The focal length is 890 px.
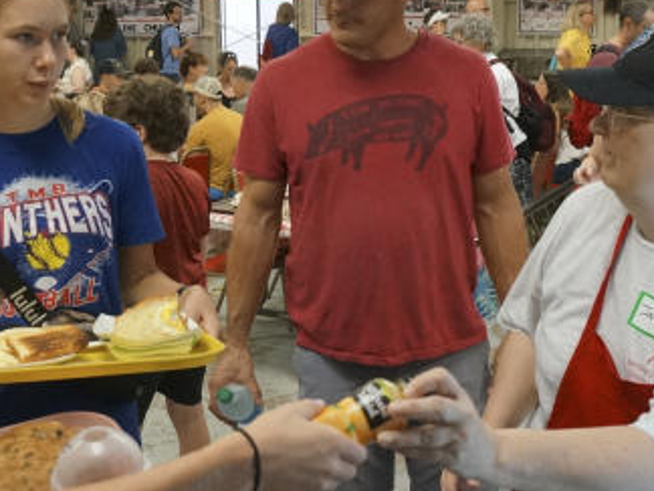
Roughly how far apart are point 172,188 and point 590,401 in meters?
2.16

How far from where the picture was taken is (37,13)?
171 centimetres

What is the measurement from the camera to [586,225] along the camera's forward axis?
1.65m

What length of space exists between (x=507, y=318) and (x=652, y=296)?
0.33m

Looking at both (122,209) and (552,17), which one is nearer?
(122,209)

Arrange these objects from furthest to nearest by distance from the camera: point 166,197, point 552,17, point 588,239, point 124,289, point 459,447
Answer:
point 552,17 → point 166,197 → point 124,289 → point 588,239 → point 459,447

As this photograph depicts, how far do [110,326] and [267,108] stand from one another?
0.84 m

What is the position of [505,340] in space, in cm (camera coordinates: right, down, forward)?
(35, 19, 181)

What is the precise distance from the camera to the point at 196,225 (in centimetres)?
342

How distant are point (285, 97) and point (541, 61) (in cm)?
1153

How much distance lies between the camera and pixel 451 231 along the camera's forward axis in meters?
2.20

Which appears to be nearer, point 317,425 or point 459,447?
point 317,425

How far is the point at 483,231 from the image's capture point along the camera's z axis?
2350 millimetres

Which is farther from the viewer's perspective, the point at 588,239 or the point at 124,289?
the point at 124,289

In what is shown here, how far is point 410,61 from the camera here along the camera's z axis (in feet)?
7.21

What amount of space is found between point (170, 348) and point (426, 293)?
79 cm

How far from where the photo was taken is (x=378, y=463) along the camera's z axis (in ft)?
7.38

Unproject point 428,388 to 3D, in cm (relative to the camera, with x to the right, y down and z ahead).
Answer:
(15, 21, 134)

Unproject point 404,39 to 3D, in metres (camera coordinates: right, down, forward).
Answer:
(0.19, -0.50, 2.22)

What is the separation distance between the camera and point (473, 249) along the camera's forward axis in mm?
2328

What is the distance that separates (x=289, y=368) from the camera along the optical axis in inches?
186

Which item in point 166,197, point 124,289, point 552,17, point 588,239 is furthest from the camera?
point 552,17

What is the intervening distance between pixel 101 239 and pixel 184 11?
1407cm
